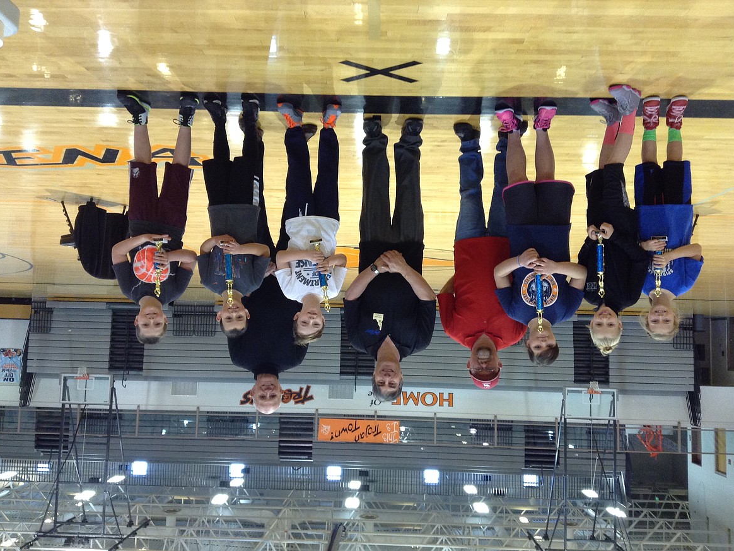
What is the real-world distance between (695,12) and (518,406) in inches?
427

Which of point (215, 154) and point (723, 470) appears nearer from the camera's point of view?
point (215, 154)

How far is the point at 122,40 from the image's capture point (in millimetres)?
3084

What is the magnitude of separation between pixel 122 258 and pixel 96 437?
35.3ft

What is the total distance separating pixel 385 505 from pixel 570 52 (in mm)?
10734

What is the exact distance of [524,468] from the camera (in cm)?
1205

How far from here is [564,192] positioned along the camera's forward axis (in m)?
3.48

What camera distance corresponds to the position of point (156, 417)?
1252 centimetres

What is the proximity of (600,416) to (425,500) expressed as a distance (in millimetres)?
3705

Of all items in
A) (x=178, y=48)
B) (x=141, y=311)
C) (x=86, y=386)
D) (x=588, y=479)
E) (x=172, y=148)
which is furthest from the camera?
(x=588, y=479)

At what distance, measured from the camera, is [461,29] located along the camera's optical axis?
2.91 meters

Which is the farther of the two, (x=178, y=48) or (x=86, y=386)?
(x=86, y=386)

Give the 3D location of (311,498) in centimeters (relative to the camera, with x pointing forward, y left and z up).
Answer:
(1028, 103, -417)

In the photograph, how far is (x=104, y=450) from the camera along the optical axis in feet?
40.6

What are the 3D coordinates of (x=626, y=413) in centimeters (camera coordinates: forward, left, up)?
(1228, -580, -307)

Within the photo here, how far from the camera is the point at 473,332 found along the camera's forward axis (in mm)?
3766

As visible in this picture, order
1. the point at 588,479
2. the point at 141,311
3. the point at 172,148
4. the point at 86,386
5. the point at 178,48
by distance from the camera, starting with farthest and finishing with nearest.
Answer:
the point at 588,479, the point at 86,386, the point at 172,148, the point at 141,311, the point at 178,48

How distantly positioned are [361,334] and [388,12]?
6.30 feet

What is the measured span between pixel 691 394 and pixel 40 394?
15.0 m

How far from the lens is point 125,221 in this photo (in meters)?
5.14

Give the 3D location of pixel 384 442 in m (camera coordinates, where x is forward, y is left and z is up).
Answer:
(12.02, -0.39, -3.64)

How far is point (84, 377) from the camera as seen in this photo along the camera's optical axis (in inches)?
401

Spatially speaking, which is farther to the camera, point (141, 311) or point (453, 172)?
point (453, 172)
